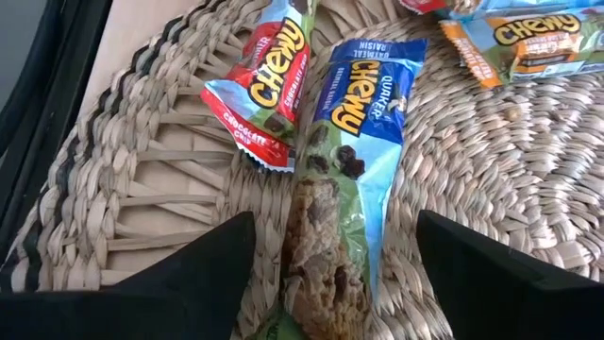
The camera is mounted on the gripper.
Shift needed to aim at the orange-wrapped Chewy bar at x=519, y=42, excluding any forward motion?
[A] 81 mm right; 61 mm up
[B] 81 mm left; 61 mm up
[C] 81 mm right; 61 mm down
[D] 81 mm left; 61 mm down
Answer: A
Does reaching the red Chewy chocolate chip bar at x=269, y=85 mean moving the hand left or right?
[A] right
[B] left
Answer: B
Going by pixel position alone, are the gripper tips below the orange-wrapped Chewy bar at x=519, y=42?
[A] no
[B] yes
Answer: B
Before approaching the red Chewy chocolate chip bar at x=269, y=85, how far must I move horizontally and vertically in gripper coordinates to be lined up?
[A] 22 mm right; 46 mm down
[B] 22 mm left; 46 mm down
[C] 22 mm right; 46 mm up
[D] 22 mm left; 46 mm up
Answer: D
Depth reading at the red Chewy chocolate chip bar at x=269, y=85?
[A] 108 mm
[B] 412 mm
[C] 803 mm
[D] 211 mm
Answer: A
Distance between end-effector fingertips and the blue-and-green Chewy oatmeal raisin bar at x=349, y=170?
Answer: 23 mm
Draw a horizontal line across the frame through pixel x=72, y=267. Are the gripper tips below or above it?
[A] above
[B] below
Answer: A
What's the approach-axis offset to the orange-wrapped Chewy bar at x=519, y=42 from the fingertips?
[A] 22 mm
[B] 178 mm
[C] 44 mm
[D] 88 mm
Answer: C
